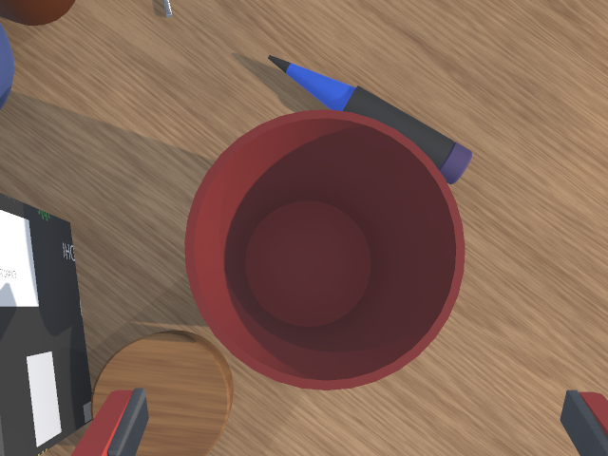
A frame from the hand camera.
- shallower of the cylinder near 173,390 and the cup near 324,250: the cylinder
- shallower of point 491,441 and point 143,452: point 143,452
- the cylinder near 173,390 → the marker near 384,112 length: 5.9 in
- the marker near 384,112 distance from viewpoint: 10.0 in
